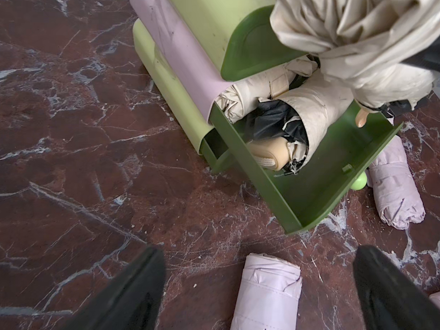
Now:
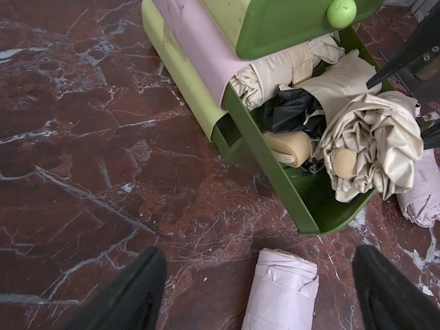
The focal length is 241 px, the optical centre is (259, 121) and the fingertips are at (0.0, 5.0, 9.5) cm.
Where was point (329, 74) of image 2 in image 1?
[304, 86]
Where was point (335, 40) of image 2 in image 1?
[308, 56]
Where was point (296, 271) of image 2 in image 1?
[280, 272]
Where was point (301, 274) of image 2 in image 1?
[284, 275]
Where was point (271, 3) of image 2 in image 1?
[250, 34]
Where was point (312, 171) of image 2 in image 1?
[292, 171]
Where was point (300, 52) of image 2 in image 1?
[279, 69]
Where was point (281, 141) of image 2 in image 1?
[262, 146]
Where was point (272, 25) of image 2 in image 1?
[252, 51]
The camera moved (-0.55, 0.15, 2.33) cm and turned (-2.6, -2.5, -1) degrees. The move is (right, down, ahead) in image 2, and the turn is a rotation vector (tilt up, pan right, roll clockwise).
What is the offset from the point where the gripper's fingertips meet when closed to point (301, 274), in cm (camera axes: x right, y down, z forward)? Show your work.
In image 1: (284, 275)
Lens distortion: small
With the camera's turn undone = (284, 275) rotated by (2.6, 2.5, 1) degrees = (291, 261)
Shift in y = 261 − 274 = -13 px
Pixels from centre = 261 − 121 = 140 px
Depth = (focal length × move down − pixels from centre × move ahead) ÷ shift = (241 × 0.15 − 140 × 2.33) ÷ (-13) = (36.15 − 326.2) ÷ (-13) = -290.05 ÷ (-13) = 22.3 cm
Right of the camera ≈ 3.9 cm
Down from the camera ≈ 13.2 cm
From the fingertips = (right, down, depth) − fingertips = (3.9, 13.2, 22.3) − (0.0, 5.0, 9.5) = (3.9, 8.2, 12.8) cm
Between the fingers? no
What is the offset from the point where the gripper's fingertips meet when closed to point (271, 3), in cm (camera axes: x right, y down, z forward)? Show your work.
In image 1: (250, 34)
Lens distortion: small
With the camera's turn undone = (250, 34) rotated by (2.6, 2.5, 1) degrees = (262, 21)
Shift in y = 21 − 3 = 18 px
Pixels from centre = 21 − 121 = -100 px
Depth = (focal length × move down − pixels from centre × move ahead) ÷ shift = (241 × 0.15 − (-100) × 2.33) ÷ 18 = (36.15 − (-233)) ÷ 18 = 269.15 ÷ 18 = 15.0 cm
Right of the camera ≈ 0.8 cm
Down from the camera ≈ -6.9 cm
From the fingertips = (right, down, depth) − fingertips = (0.8, -6.9, 15.0) − (0.0, 5.0, 9.5) = (0.8, -11.9, 5.5) cm
Between the fingers? no
